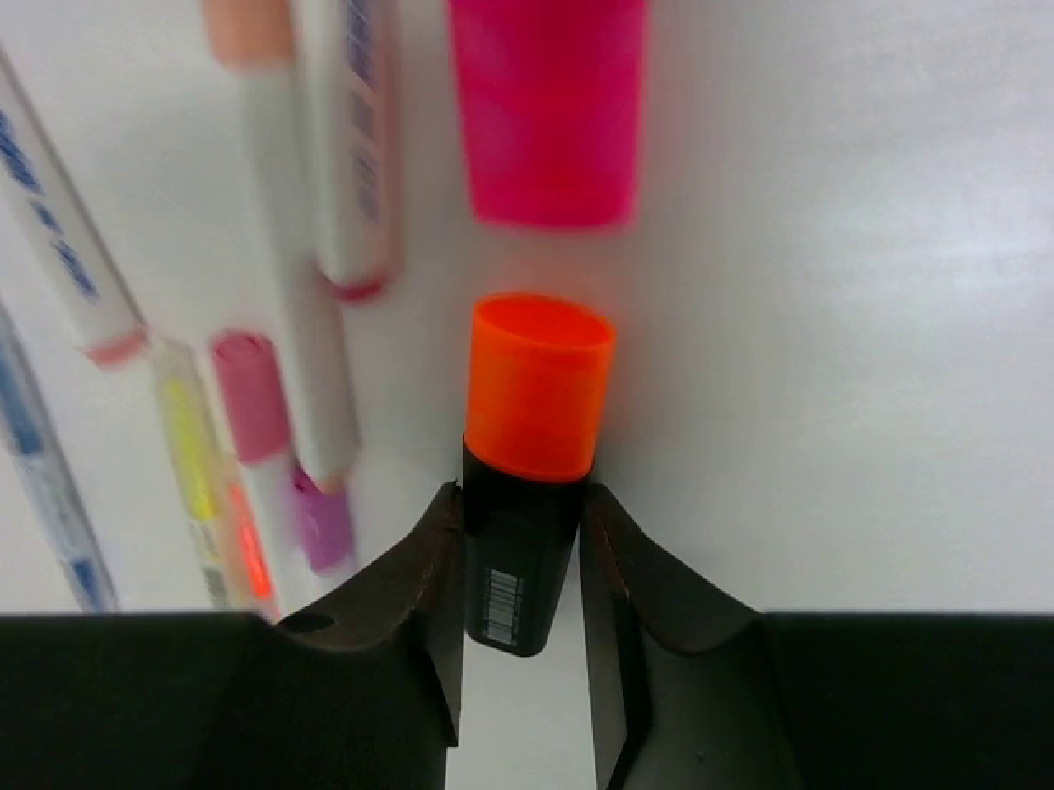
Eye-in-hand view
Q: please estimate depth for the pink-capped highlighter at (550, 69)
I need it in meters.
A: Along the camera's viewing axis, the pink-capped highlighter at (550, 69) is 0.085 meters out.
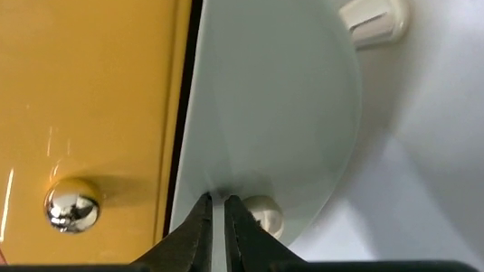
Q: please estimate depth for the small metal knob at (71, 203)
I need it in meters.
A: Along the camera's viewing axis, the small metal knob at (71, 203) is 0.140 meters out.
